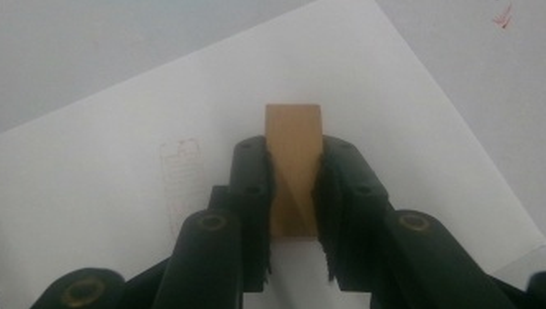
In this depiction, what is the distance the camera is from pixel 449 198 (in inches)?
4.59

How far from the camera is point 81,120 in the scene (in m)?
0.116

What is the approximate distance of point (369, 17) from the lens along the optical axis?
135 mm

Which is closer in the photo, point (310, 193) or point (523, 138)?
point (310, 193)

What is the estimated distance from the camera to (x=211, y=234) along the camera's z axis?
0.226ft

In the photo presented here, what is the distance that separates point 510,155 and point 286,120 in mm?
81

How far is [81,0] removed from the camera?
0.130m

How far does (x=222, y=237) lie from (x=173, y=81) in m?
0.072

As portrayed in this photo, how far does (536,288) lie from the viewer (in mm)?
62

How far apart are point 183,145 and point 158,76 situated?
2.7 cm

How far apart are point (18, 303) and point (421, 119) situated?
13.8cm

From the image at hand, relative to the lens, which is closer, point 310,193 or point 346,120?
point 310,193

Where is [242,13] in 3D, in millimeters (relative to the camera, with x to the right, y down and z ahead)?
(-11, -52, 132)

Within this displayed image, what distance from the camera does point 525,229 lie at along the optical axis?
4.54 inches

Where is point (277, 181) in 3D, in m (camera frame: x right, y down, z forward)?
(0.001, 0.007, 0.094)

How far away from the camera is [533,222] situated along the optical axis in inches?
4.57

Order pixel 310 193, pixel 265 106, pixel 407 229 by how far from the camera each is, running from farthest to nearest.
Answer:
pixel 265 106 > pixel 310 193 > pixel 407 229

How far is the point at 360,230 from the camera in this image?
0.076 meters

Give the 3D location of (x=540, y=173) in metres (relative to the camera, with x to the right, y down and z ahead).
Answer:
(0.089, 0.006, 0.122)

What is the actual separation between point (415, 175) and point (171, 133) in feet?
0.266

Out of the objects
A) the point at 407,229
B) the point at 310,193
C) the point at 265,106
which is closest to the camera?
the point at 407,229

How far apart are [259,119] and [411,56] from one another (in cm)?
6.1

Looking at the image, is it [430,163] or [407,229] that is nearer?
[407,229]
